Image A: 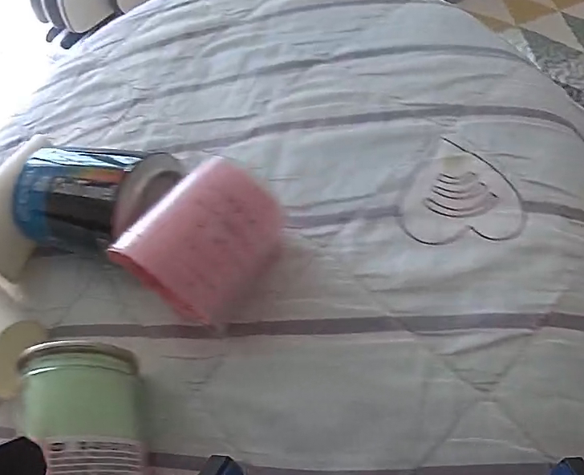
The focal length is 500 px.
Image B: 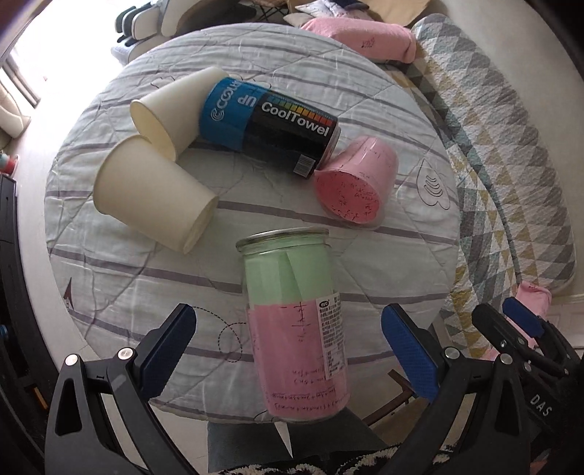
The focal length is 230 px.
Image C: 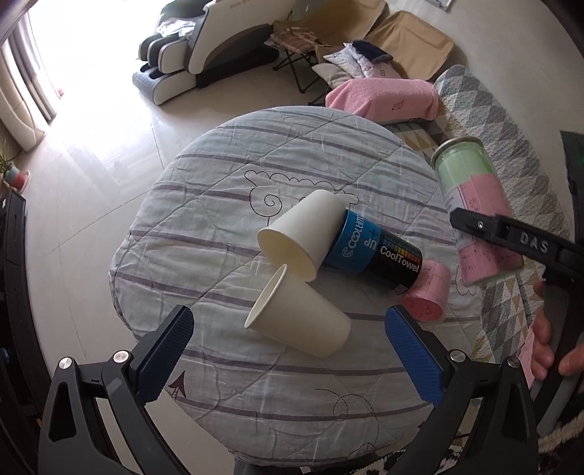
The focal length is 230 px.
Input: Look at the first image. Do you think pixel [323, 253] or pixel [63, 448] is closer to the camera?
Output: pixel [63, 448]
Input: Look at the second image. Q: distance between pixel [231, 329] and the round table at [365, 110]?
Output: ~28.8 centimeters
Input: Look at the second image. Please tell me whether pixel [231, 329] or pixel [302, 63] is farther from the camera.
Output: pixel [302, 63]
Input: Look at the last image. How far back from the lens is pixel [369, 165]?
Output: ~34.9 centimeters
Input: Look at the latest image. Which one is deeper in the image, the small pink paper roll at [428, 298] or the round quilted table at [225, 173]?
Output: the round quilted table
